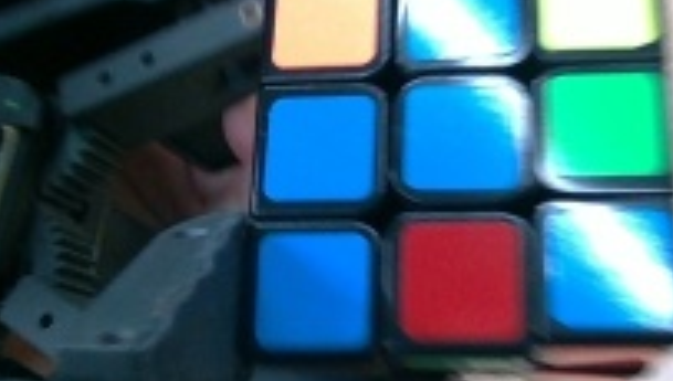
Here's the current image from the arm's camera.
Prompt: What is the distance between the camera and the cube @ (472,147) (meters)?
Response: approximately 0.109 metres

Prompt: At what distance from the camera does point (648,246) appear (meters)?
Response: approximately 0.099 metres

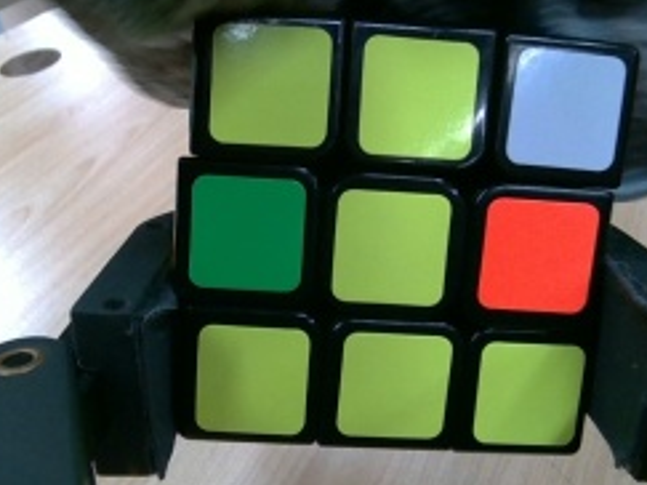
Prompt: What is the distance between the camera and the puzzle cube @ (395,246) (meters)?
Response: approximately 0.081 metres

Prompt: At what distance from the camera does point (283,131) appear (meters)?
Response: approximately 0.078 metres

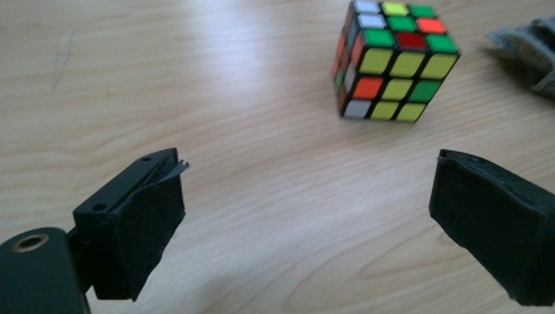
Prompt: What is the distance between the camera and point (317,208) (meters)?
Response: approximately 0.159 metres

Prompt: At what distance from the camera does point (419,64) appear (meters)?
Response: approximately 0.166 metres

